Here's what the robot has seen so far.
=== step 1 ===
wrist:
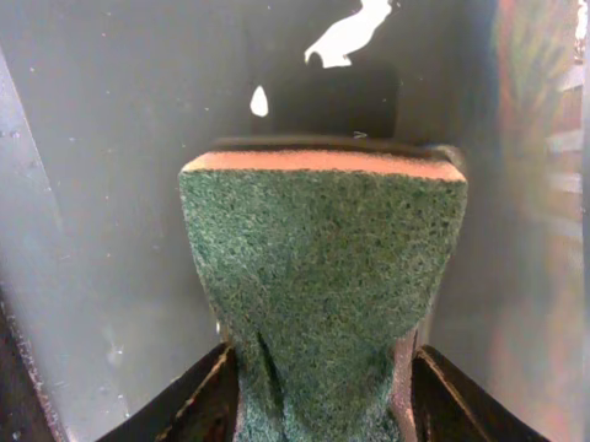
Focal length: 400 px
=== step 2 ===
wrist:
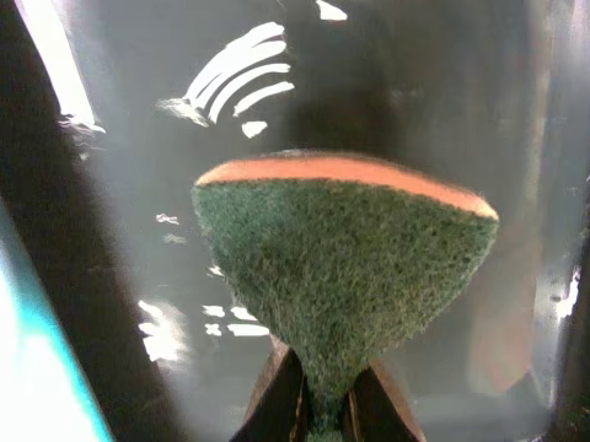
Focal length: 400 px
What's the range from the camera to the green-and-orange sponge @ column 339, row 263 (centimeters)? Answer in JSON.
{"answer_cm": 7.4}
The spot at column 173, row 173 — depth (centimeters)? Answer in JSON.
{"answer_cm": 13.5}
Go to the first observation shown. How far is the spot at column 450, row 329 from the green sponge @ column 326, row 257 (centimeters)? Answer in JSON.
{"answer_cm": 5.2}
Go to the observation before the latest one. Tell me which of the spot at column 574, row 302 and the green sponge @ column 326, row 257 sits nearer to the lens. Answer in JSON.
{"answer": "green sponge @ column 326, row 257"}
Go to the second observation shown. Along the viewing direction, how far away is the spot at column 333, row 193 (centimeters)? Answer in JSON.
{"answer_cm": 7.2}
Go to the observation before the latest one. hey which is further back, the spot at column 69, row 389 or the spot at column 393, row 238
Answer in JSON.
{"answer": "spot at column 69, row 389"}
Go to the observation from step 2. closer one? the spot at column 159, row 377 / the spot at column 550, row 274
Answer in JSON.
{"answer": "spot at column 550, row 274"}
